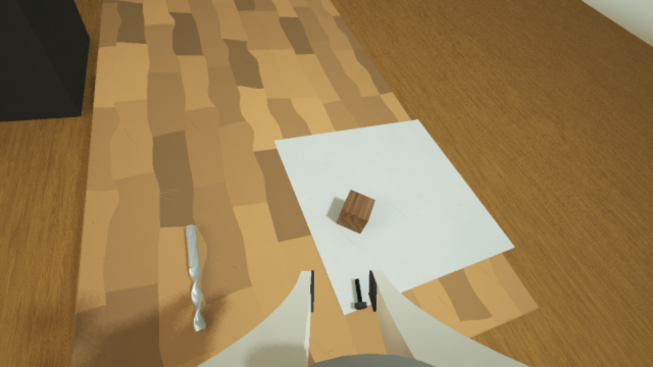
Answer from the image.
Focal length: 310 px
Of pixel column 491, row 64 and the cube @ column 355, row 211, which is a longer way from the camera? pixel column 491, row 64
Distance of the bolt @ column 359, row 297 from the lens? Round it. 36 cm
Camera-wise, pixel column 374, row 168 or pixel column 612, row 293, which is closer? pixel column 374, row 168
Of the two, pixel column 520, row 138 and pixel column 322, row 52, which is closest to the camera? pixel column 322, row 52
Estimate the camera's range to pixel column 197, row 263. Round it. 35 cm
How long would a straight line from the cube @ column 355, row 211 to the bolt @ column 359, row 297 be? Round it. 10 cm
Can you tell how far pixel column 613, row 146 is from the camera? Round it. 200 cm
